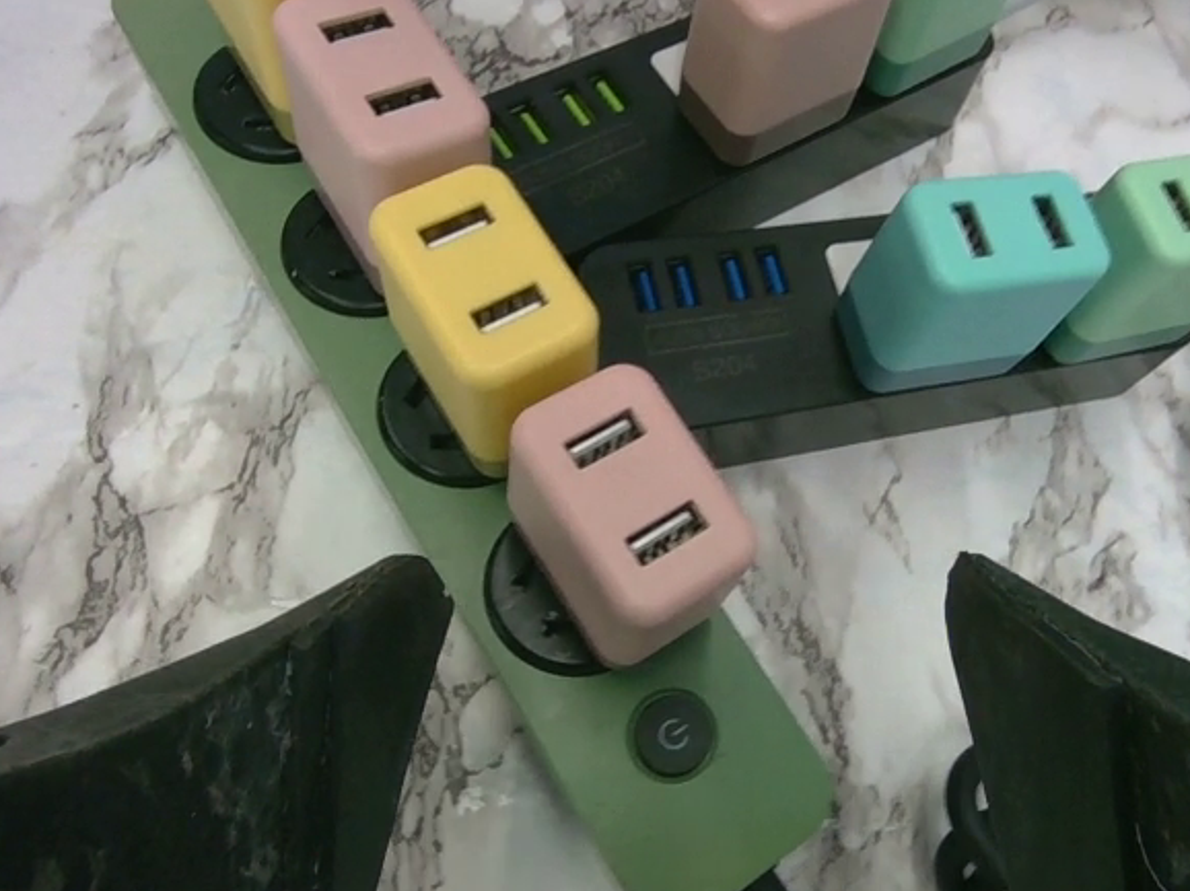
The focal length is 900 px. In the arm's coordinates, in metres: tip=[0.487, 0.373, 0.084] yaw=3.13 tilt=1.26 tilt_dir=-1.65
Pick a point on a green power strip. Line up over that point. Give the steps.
Green power strip: pixel (692, 832)
Where the gripper would land: (687, 575)
Error right in the picture ~ 0.007 m
Error up in the picture ~ -0.041 m
Picture right, in the arm's axes = (cos(yaw), sin(yaw)) = (cos(3.13), sin(3.13)) = (-1.000, 0.012)
Picture up, in the arm's axes = (-sin(yaw), cos(yaw)) = (-0.012, -1.000)
Move = error right * picture right + error up * picture up = 0.007 * (-1.000, 0.012) + (-0.041) * (-0.012, -1.000) = (-0.007, 0.041) m
Target = tip + move = (0.487, 0.373) + (-0.007, 0.041) = (0.480, 0.414) m
Length of the move = sqrt((-0.007)**2 + 0.041**2) = 0.042 m
Lined up before moving (within 0.02 m)? 0.042 >= 0.02, so no
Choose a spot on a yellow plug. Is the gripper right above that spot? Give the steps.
Yellow plug: pixel (493, 311)
Where the gripper would land: (687, 575)
Error right in the picture ~ -0.035 m
Error up in the picture ~ 0.040 m
Picture right, in the arm's axes = (cos(yaw), sin(yaw)) = (cos(3.13), sin(3.13)) = (-1.000, 0.012)
Picture up, in the arm's axes = (-sin(yaw), cos(yaw)) = (-0.012, -1.000)
Move = error right * picture right + error up * picture up = -0.035 * (-1.000, 0.012) + 0.040 * (-0.012, -1.000) = (0.035, -0.040) m
Target = tip + move = (0.487, 0.373) + (0.035, -0.040) = (0.522, 0.333) m
Length of the move = sqrt(0.035**2 + (-0.040)**2) = 0.053 m
Lined up (within 0.02 m)? 0.053 >= 0.02, so no
